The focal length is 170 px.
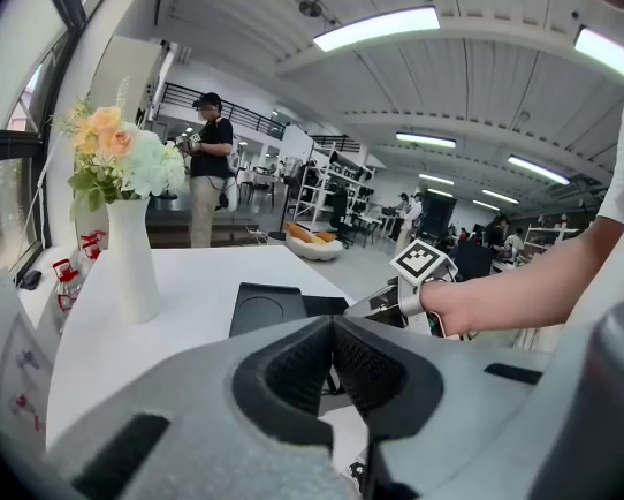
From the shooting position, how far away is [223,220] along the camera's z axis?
265.9 centimetres

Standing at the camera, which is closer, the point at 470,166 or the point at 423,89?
the point at 423,89

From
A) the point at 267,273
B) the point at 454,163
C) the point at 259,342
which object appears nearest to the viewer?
the point at 259,342

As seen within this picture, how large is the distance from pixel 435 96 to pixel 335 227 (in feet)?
10.142

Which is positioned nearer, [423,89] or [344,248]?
[423,89]

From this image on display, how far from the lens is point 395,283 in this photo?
0.255 meters

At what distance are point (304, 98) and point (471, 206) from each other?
19.241 ft

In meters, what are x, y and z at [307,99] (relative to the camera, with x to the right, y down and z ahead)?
(-0.146, -2.943, 2.712)

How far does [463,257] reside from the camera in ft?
5.074

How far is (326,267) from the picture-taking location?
2515mm

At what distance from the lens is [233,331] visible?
0.852 ft

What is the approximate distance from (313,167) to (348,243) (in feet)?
6.037

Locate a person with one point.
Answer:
(208, 186)

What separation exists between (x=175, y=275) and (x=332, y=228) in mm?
3687

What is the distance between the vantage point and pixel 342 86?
2261 millimetres

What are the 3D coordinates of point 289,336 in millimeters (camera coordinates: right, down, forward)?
(-12, 45, 86)

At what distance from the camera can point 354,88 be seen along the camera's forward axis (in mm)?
2207

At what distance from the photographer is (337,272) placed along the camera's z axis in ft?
8.118
